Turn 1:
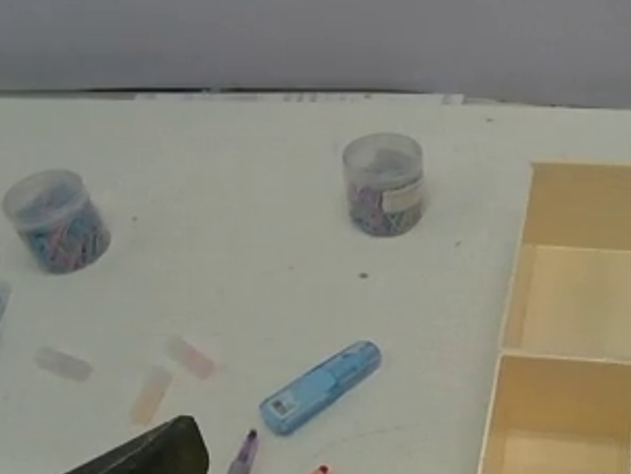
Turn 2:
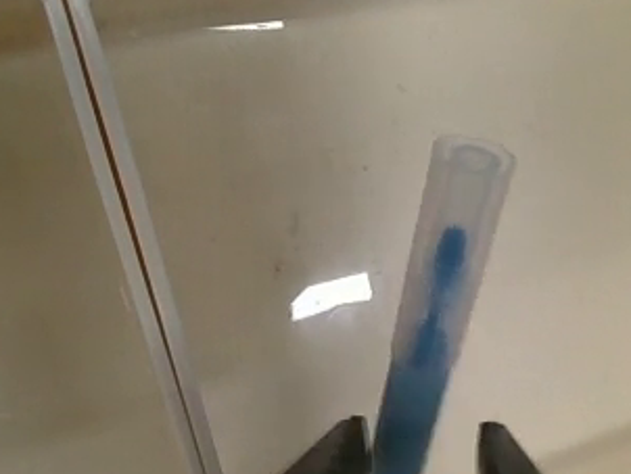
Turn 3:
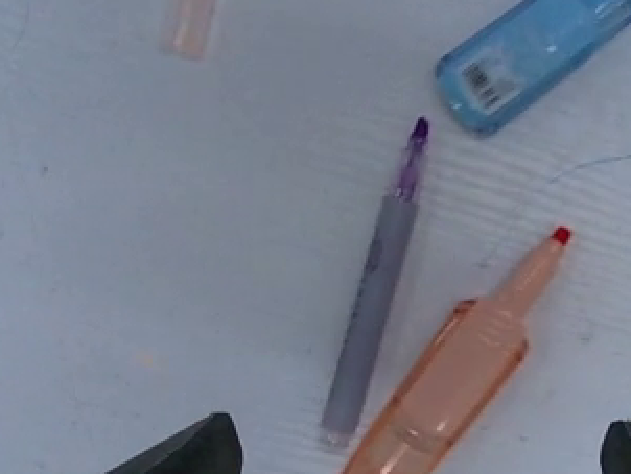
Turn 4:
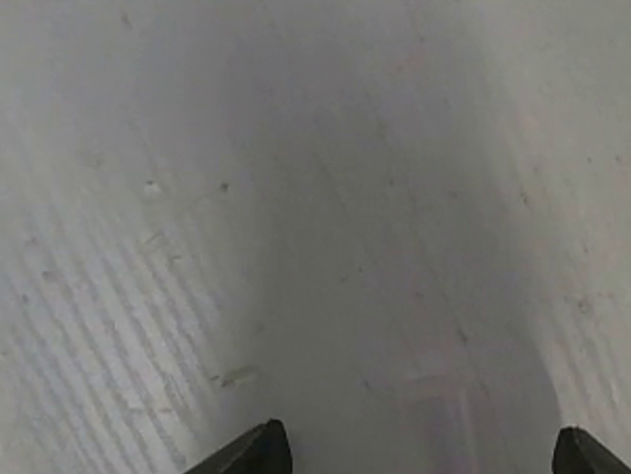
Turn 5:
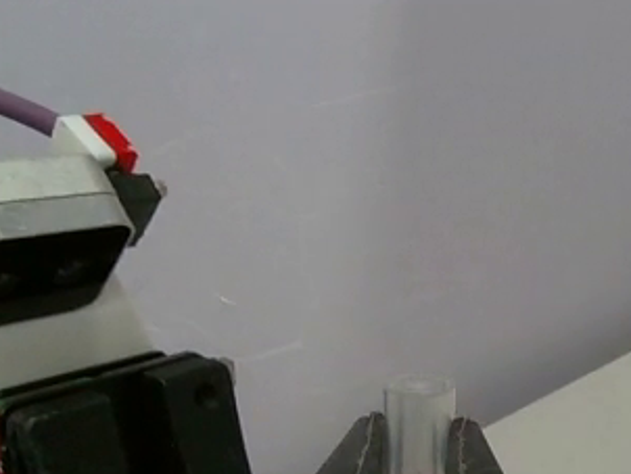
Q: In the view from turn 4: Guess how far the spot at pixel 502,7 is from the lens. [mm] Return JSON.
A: {"answer_mm": 140}
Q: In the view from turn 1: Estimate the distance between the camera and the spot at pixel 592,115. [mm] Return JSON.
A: {"answer_mm": 687}
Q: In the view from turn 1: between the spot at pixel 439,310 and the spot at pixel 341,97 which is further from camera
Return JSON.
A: {"answer": "spot at pixel 341,97"}
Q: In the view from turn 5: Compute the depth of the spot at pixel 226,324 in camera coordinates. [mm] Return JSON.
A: {"answer_mm": 709}
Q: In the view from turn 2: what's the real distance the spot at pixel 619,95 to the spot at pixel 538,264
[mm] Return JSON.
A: {"answer_mm": 52}
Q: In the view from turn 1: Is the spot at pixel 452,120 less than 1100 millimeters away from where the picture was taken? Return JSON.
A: {"answer": true}
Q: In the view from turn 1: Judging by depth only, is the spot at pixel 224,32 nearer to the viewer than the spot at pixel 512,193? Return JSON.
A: {"answer": false}
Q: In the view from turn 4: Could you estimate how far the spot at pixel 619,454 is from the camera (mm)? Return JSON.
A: {"answer_mm": 147}
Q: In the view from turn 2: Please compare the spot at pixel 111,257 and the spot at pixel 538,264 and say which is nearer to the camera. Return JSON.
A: {"answer": "spot at pixel 111,257"}
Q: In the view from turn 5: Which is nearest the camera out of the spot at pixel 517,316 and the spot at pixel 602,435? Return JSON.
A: {"answer": "spot at pixel 602,435"}
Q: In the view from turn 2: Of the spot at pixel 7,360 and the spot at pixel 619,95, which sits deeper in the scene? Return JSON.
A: {"answer": "spot at pixel 619,95"}
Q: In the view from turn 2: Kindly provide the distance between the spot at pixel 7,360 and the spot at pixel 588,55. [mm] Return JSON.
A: {"answer_mm": 164}
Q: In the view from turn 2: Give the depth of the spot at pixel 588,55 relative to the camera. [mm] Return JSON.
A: {"answer_mm": 221}
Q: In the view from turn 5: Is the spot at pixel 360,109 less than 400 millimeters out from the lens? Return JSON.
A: {"answer": false}
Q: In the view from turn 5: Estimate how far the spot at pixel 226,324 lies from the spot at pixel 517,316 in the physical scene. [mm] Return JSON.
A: {"answer_mm": 281}
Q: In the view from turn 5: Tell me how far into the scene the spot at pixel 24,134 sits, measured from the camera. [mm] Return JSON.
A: {"answer_mm": 637}
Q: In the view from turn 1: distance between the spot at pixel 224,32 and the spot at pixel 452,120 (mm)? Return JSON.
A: {"answer_mm": 231}
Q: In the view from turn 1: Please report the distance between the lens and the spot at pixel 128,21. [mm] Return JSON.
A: {"answer_mm": 825}
